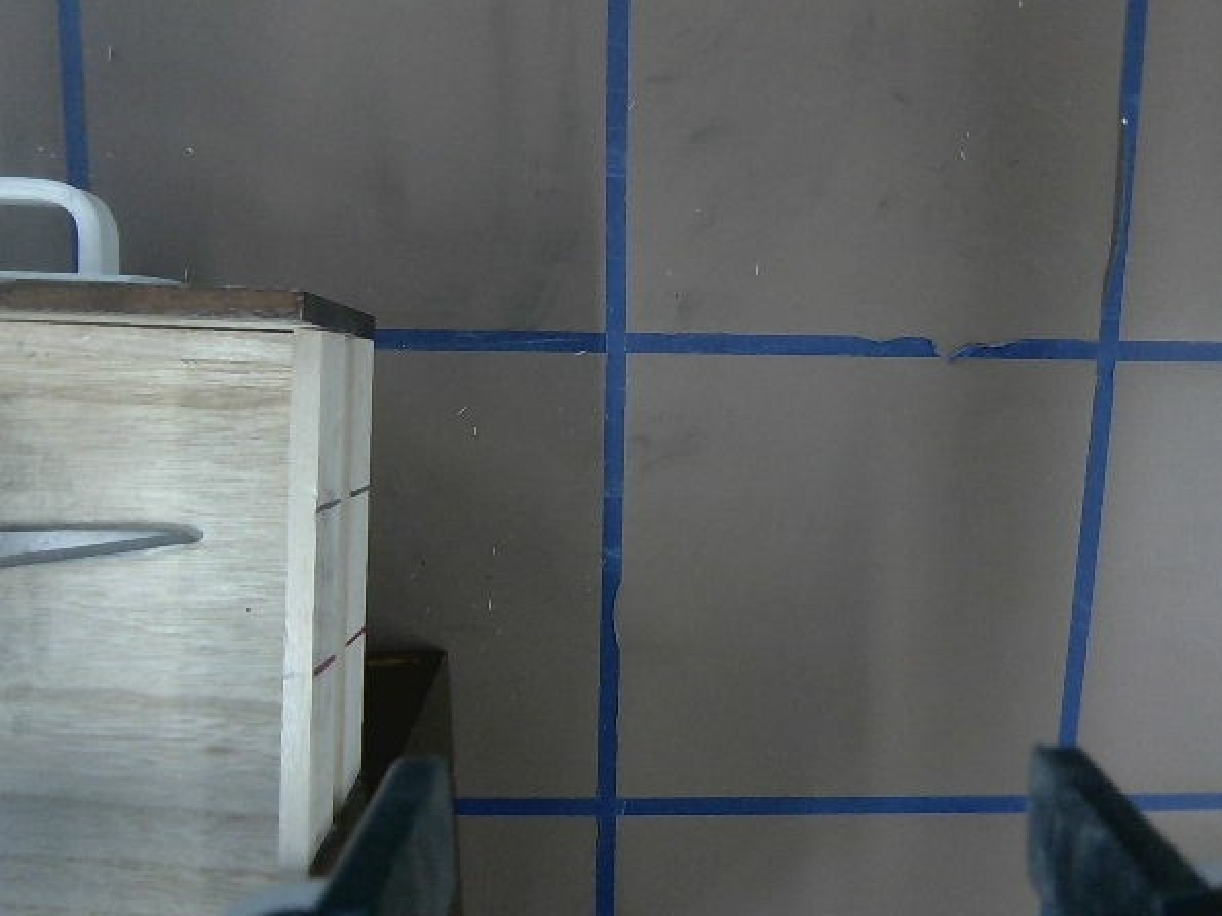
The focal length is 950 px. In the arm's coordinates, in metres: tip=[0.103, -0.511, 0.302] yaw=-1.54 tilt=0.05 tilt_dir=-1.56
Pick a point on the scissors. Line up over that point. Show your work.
Scissors: pixel (25, 545)
Going straight down, the gripper lands at: (662, 480)
Offset right in the image ≈ -0.231 m
Offset up in the image ≈ 0.001 m
Image right, in the arm's axes = (cos(yaw), sin(yaw)) = (cos(-1.54), sin(-1.54)) = (0.031, -1.000)
Image up, in the arm's axes = (-sin(yaw), cos(yaw)) = (1.000, 0.031)
Move = offset right × image right + offset up × image up = -0.231 × (0.031, -1.000) + 0.001 × (1.000, 0.031) = (-0.006, 0.231) m
New position = tip + move = (0.103, -0.511) + (-0.006, 0.231) = (0.097, -0.280) m
Distance to move = √((-0.006)² + 0.231²) = 0.231 m
Lined up already (within 0.02 m)? 0.231 ≥ 0.02, so no
